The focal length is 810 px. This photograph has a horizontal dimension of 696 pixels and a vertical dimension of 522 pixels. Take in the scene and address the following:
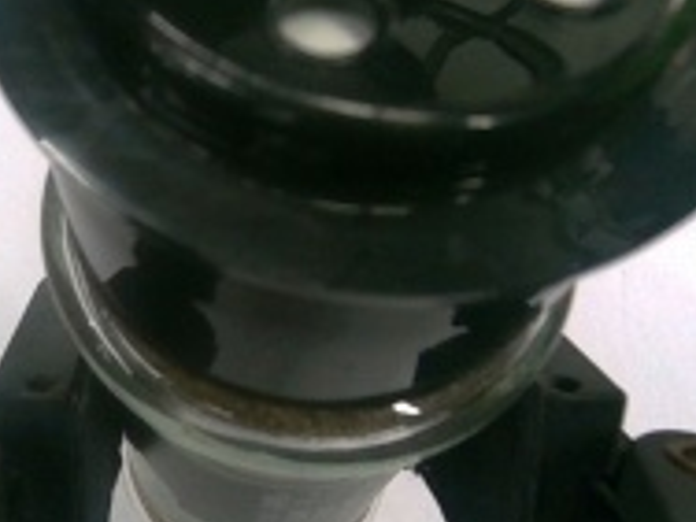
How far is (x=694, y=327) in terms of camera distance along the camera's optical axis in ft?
0.662

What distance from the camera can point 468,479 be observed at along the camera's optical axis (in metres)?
0.092

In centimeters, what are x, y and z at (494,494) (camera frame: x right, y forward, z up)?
(1.4, 8.6, -2.4)

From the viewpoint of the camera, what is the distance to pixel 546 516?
8.0 centimetres

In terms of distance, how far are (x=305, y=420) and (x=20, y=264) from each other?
14.0 cm

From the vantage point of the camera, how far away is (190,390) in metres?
0.065

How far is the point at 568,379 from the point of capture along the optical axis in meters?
0.084

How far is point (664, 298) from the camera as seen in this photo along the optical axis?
205 mm

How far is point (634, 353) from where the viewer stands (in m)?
0.196

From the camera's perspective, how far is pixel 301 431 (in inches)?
2.58

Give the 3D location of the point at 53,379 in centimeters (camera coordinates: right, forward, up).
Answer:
(-2.8, 7.3, -1.1)
